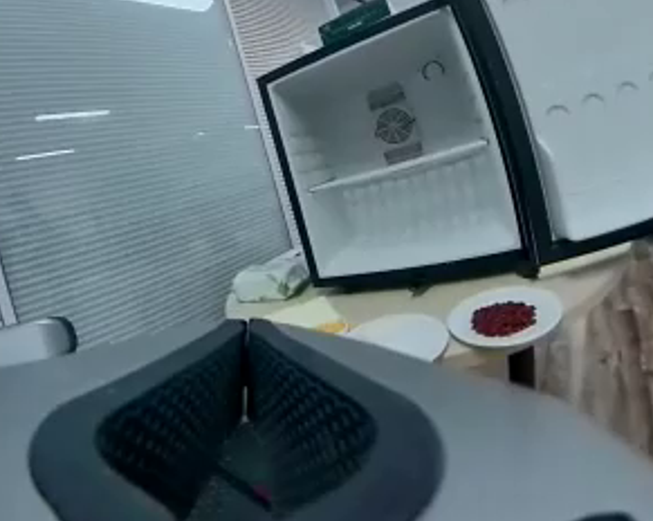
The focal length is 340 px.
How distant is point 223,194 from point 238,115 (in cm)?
37.3

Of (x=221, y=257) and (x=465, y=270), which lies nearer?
(x=465, y=270)

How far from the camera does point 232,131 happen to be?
1295mm

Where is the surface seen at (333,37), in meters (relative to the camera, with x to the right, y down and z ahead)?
(0.031, -0.450, 0.601)

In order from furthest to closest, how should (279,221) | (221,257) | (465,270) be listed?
(279,221) → (221,257) → (465,270)

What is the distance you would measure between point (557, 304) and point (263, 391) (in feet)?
1.54

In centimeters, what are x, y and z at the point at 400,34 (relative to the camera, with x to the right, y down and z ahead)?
(15.0, -39.0, 52.4)

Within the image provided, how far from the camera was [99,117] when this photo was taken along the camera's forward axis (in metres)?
0.85

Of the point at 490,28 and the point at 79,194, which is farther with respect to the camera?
the point at 79,194

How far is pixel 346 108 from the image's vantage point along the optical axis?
78.5 cm

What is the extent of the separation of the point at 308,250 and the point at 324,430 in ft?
2.07

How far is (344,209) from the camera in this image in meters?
0.86

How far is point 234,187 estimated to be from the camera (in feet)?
4.25

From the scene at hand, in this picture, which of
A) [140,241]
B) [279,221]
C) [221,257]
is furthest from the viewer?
[279,221]

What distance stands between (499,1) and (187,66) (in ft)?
3.80

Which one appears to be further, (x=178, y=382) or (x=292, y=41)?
(x=292, y=41)

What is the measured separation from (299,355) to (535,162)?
510 millimetres

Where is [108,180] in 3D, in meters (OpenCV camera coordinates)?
(-0.670, -0.218, 0.894)

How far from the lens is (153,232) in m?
1.02

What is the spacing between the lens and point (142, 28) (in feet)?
3.10

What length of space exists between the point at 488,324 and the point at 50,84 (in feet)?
4.01

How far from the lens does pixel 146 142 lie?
3.255ft

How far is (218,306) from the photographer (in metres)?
1.22
